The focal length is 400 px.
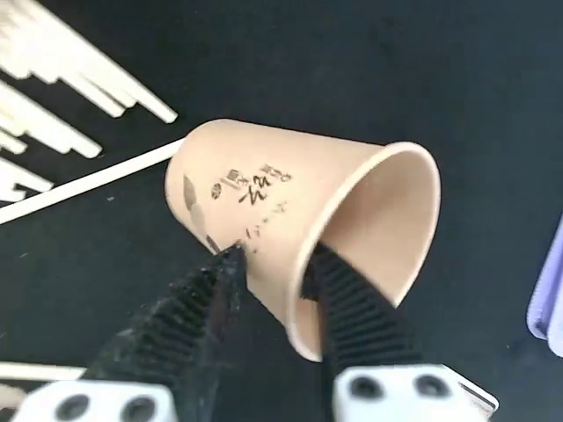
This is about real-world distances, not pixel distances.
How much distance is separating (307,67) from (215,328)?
140mm

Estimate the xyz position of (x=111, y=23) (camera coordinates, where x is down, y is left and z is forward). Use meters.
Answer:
(-0.075, 0.068, 0.164)

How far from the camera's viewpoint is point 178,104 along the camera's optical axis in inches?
7.05

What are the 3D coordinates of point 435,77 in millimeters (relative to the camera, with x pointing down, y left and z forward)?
(-70, -86, 219)

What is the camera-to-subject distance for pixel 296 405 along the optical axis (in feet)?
0.789

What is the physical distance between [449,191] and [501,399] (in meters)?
0.170

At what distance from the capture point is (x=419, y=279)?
9.74 inches

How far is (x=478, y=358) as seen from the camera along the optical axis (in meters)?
0.276

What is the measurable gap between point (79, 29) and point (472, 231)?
237 millimetres

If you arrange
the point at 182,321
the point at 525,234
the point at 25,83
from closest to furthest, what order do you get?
the point at 182,321
the point at 25,83
the point at 525,234

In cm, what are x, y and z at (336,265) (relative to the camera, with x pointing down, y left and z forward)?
(1.8, -1.8, 11.8)

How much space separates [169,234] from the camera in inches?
7.47

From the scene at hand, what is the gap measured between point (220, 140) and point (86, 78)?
60mm

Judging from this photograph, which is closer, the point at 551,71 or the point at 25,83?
the point at 25,83

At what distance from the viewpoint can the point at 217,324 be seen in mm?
104

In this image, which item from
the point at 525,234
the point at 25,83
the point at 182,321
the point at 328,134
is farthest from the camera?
the point at 525,234

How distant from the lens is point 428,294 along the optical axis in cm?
25.1

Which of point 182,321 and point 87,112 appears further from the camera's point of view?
point 87,112

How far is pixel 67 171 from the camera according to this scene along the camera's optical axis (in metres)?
0.170

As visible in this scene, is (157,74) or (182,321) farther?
(157,74)

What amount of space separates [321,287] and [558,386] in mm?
312

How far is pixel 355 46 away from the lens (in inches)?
7.92

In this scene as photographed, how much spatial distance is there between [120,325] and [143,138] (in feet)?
0.294
